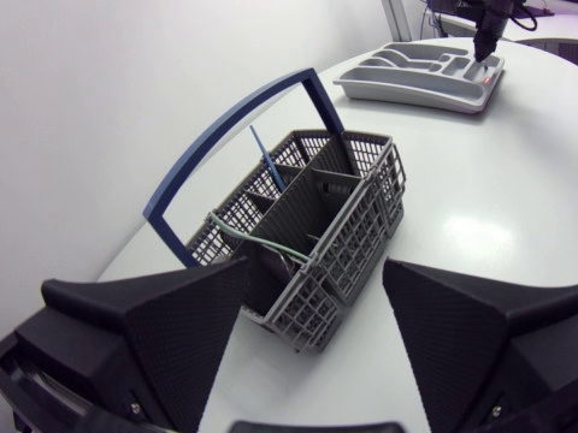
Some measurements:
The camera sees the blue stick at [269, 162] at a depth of 0.325 metres.
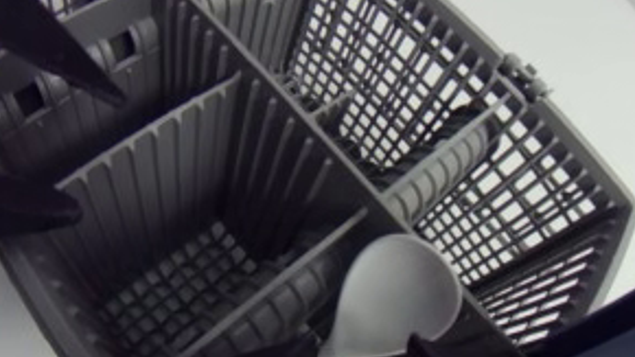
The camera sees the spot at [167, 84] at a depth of 0.185 metres.
